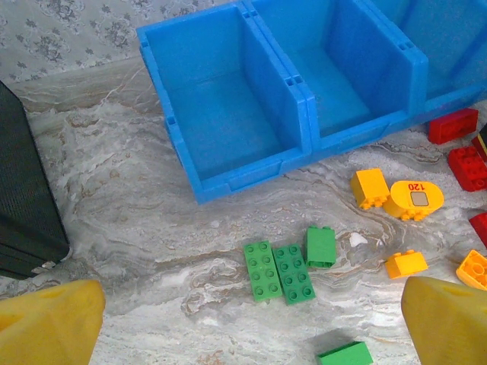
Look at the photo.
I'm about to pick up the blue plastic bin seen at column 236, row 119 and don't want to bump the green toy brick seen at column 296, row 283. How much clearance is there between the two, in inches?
3.2
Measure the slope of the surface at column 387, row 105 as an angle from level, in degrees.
89
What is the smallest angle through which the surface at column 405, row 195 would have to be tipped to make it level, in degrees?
2
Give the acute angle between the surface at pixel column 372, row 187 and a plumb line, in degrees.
87
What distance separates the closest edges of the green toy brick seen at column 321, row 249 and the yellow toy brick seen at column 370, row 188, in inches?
2.3
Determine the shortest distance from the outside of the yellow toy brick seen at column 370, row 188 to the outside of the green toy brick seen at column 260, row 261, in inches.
5.0
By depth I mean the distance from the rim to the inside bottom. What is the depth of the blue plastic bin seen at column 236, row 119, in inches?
4.3
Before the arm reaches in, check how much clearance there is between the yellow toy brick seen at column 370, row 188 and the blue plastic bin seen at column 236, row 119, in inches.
2.4
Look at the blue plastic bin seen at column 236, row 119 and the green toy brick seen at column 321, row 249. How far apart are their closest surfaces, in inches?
3.0
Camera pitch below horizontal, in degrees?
63
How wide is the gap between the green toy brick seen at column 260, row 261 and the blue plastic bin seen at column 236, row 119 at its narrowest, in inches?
2.5
